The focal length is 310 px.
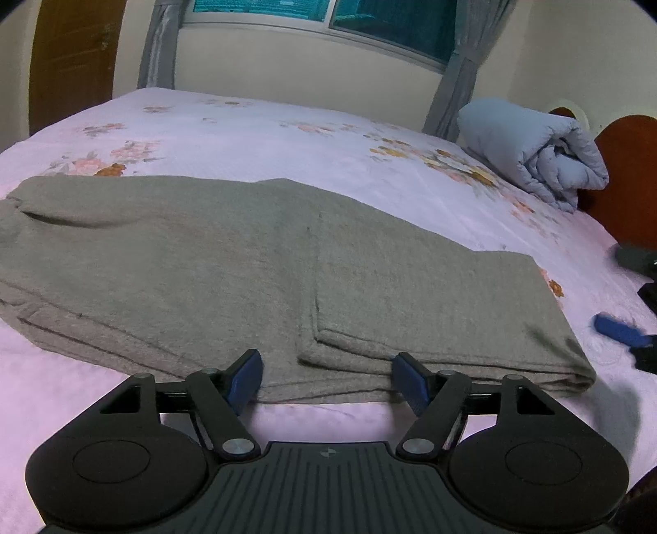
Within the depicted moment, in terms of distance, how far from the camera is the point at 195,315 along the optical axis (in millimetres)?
160

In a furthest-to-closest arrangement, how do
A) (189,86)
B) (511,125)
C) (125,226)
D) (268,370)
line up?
(189,86) → (511,125) → (125,226) → (268,370)

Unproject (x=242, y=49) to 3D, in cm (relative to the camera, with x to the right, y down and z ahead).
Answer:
(-47.2, -129.8, 128.8)

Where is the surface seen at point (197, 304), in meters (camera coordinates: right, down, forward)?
(-0.076, 0.012, 0.168)

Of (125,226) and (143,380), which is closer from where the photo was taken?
(143,380)

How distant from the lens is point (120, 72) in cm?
118.2

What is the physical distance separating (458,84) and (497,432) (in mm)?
1969

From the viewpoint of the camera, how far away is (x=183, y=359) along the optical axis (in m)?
0.130

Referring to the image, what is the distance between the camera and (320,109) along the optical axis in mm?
1044

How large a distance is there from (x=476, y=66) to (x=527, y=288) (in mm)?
1867

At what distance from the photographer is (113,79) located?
47.15 inches

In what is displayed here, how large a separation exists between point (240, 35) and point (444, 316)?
182.9 centimetres

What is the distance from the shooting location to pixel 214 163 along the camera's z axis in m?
0.402

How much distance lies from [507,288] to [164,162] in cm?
46.3

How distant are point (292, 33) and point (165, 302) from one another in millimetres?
1788

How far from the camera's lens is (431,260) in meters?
0.250

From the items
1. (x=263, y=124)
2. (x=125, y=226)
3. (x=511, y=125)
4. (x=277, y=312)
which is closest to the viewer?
(x=277, y=312)

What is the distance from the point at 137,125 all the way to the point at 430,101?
5.482ft

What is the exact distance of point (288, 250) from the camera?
0.724 ft

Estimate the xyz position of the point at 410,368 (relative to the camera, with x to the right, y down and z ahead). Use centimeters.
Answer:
(3.5, 3.6, 12.3)

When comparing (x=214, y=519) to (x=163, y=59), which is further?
(x=163, y=59)

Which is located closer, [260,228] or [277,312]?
[277,312]

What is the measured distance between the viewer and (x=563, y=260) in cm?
45.8
